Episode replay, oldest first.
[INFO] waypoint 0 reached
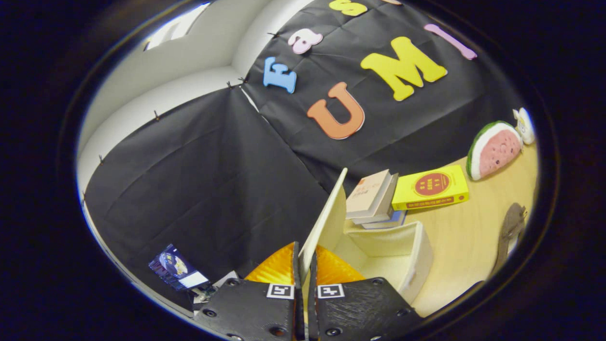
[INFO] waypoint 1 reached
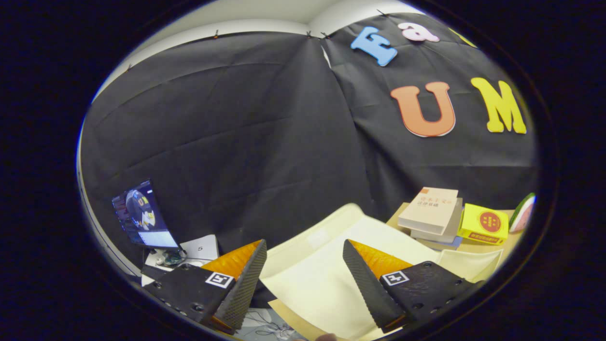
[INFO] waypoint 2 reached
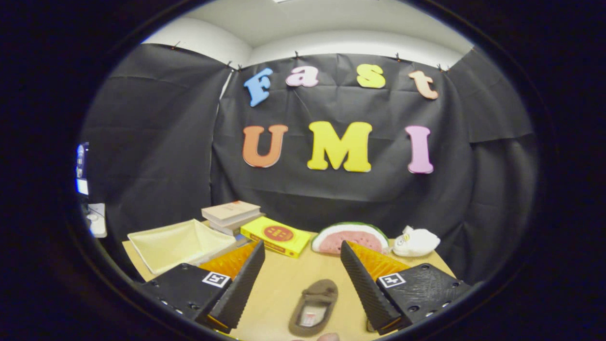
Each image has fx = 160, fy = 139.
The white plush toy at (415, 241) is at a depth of 394 millimetres.
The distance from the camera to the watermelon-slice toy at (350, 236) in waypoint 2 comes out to 493 millimetres.
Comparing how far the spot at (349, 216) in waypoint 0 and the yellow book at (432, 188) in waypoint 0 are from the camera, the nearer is the yellow book at (432, 188) in waypoint 0.
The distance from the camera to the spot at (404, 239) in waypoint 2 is 447 millimetres.
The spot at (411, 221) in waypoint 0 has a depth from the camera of 403 millimetres.
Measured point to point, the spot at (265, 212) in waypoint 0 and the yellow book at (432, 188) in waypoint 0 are 906 millimetres apart.
